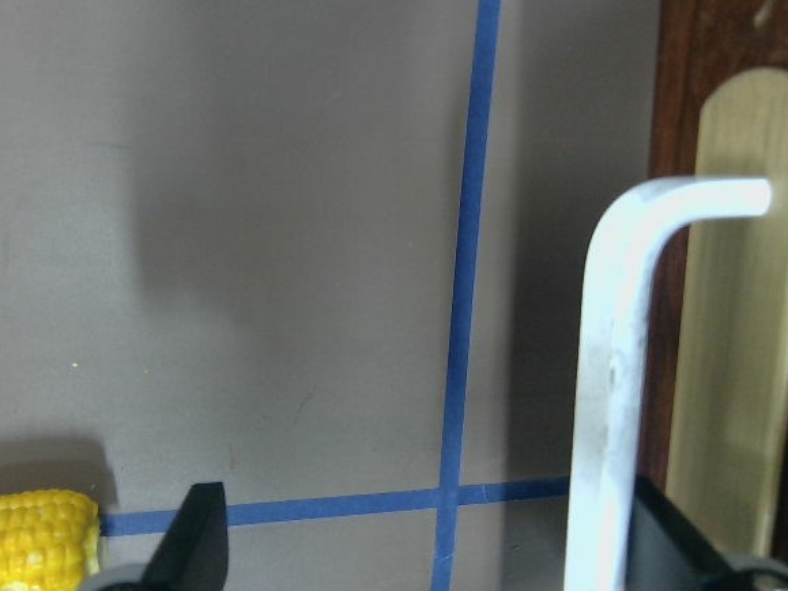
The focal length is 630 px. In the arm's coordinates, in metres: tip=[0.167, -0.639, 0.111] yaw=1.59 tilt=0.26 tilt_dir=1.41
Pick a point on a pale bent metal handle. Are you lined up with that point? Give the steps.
Pale bent metal handle: pixel (640, 222)
Where the gripper would land: (326, 362)
Error right in the picture ≈ 0.041 m
Error up in the picture ≈ 0.069 m
Picture right, in the arm's axes = (cos(yaw), sin(yaw)) = (cos(1.59), sin(1.59)) = (-0.019, 1.000)
Picture up, in the arm's axes = (-sin(yaw), cos(yaw)) = (-1.000, -0.019)
Move = error right · picture right + error up · picture up = 0.041 · (-0.019, 1.000) + 0.069 · (-1.000, -0.019) = (-0.070, 0.040) m
New position = tip + move = (0.167, -0.639) + (-0.070, 0.040) = (0.097, -0.599) m
Length of the move = √((-0.070)² + 0.040²) = 0.081 m
Lined up (within 0.02 m)? 0.081 ≥ 0.02, so no
